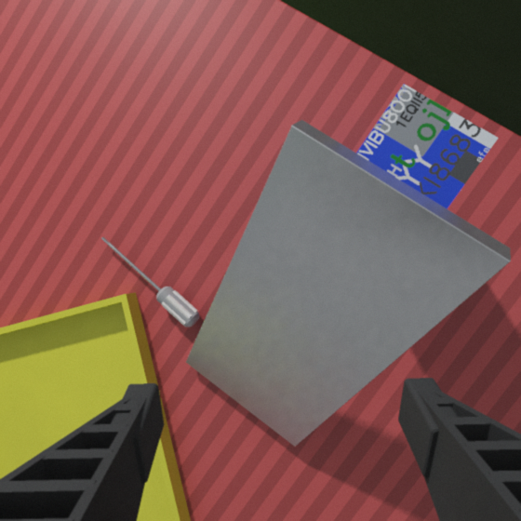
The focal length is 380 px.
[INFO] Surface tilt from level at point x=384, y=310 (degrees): 36
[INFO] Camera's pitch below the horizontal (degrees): 80
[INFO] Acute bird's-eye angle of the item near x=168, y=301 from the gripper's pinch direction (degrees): 41
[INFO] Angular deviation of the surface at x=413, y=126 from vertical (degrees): 90
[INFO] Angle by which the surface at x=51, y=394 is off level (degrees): 0
